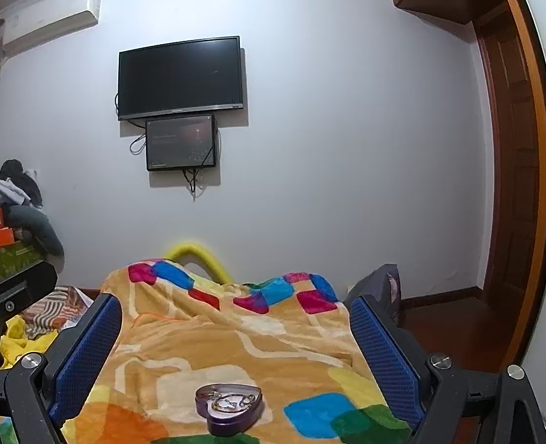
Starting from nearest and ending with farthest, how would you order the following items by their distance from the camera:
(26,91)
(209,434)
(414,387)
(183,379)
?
(414,387), (209,434), (183,379), (26,91)

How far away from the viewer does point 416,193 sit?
175.6 centimetres

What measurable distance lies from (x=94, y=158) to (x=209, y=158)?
0.744m

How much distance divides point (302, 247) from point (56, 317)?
1.330 meters

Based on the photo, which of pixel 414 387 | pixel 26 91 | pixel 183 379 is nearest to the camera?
pixel 414 387

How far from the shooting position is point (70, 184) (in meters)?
1.575

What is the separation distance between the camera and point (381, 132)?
5.502 ft

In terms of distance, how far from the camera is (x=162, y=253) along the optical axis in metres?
1.690

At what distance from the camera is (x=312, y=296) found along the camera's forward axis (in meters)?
0.936

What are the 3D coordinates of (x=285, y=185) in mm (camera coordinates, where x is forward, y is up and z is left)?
(1682, 202, -73)

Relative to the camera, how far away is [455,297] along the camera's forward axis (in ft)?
6.275

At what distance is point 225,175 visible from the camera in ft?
5.405

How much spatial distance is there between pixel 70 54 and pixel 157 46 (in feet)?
2.240

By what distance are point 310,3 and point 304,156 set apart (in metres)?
1.004

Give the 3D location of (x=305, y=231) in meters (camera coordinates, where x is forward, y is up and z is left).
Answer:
(1.734, -0.054, -0.190)

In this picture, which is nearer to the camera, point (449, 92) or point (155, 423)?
point (155, 423)

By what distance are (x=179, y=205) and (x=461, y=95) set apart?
2.036 m

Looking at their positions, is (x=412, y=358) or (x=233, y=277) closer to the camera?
(x=412, y=358)

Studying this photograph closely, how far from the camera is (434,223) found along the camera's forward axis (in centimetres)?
180.1

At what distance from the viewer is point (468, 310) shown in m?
1.744

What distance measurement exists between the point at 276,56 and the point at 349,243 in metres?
1.173

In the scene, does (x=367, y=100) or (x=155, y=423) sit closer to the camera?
(x=155, y=423)

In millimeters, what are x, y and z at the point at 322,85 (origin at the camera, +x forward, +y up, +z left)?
(1608, 780, -307)
